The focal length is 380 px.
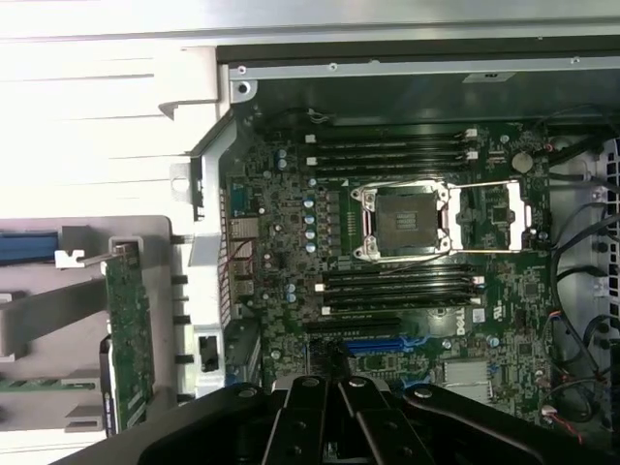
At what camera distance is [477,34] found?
36.5cm

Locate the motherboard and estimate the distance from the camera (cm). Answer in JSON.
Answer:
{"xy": [291, 242], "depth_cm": 36.0}

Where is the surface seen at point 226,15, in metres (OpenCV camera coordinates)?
(-0.080, -0.215, 0.367)

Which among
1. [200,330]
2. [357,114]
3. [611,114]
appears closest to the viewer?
[200,330]

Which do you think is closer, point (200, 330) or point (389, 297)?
point (200, 330)

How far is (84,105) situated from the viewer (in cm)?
37.0

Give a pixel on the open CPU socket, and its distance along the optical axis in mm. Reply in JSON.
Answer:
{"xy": [402, 224], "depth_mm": 361}

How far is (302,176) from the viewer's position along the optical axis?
0.36 m

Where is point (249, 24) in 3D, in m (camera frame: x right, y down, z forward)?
(-0.058, -0.206, 0.366)

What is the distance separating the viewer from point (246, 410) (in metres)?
0.09

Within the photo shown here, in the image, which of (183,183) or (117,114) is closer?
(183,183)

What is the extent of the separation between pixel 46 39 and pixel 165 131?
146mm

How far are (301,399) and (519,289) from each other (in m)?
0.34

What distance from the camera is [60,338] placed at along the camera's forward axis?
14.53 inches

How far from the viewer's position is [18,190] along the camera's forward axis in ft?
1.22

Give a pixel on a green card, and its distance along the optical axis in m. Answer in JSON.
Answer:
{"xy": [130, 334], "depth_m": 0.317}

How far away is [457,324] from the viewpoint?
368mm

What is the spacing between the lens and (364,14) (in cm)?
36.6

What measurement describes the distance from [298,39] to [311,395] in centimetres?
35.5

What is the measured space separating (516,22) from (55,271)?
0.51 metres
